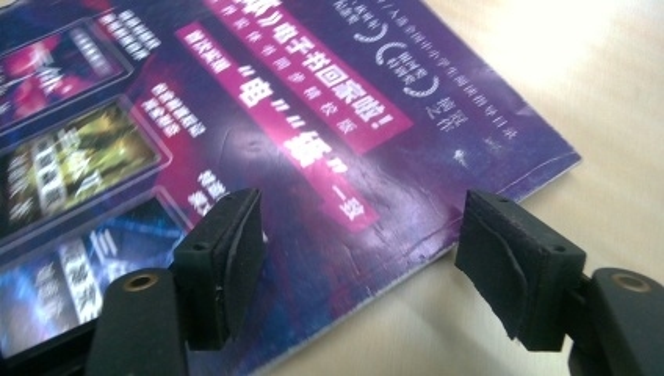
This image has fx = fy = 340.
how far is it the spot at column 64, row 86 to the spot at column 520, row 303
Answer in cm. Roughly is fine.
Approximately 16 centimeters.
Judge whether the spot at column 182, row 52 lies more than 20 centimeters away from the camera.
no
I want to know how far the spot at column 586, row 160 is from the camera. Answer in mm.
122 millimeters or so.
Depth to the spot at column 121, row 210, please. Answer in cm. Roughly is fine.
10 centimeters from the camera.
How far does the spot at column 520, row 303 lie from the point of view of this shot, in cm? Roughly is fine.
About 7 centimeters from the camera.
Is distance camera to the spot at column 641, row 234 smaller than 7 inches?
yes
